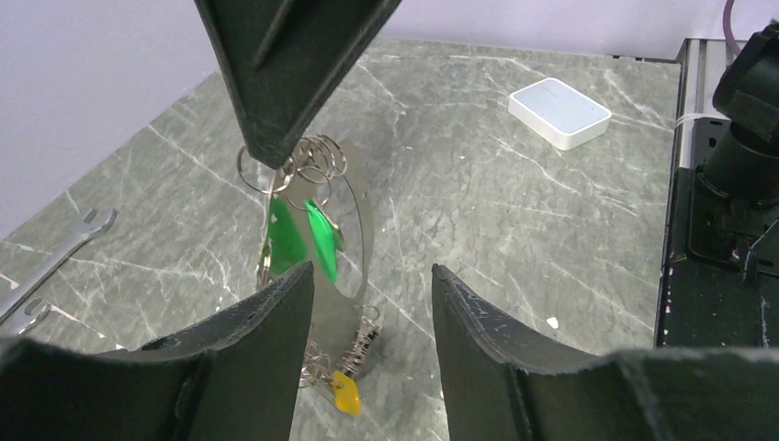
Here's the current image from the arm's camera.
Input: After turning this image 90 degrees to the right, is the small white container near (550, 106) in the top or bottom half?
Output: Bottom.
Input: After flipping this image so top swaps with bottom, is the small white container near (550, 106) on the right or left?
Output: Right.
